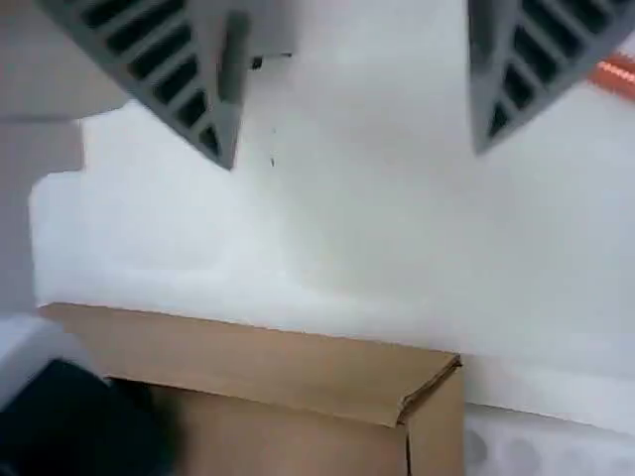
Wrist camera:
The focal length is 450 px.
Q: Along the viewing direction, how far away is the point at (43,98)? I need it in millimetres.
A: 198 millimetres
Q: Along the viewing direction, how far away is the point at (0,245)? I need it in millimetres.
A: 199 millimetres
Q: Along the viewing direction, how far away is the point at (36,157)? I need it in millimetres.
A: 202 millimetres
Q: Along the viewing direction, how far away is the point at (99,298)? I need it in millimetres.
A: 202 millimetres
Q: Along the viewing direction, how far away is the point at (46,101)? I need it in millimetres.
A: 198 millimetres
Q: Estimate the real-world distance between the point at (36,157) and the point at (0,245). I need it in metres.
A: 0.04 metres
